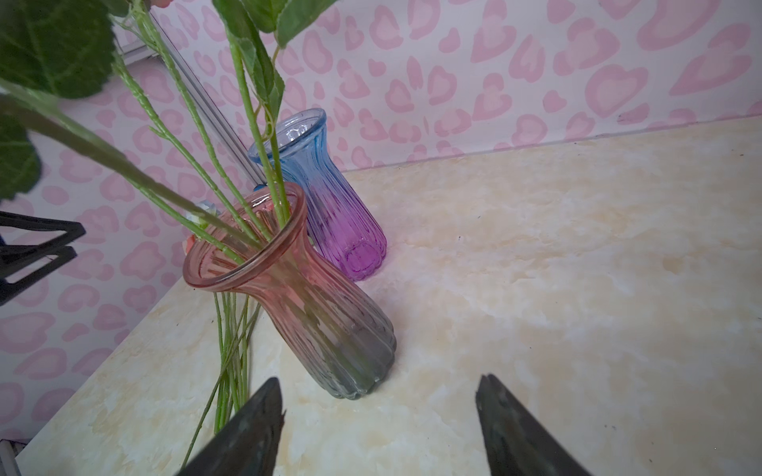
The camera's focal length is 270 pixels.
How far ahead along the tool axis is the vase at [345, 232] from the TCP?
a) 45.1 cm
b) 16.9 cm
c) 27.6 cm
c
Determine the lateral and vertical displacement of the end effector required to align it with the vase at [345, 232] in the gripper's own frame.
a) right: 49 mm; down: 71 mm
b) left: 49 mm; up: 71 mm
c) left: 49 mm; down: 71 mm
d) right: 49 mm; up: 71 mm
c
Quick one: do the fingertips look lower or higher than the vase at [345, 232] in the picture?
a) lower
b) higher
a
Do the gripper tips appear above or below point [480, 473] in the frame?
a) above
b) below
a
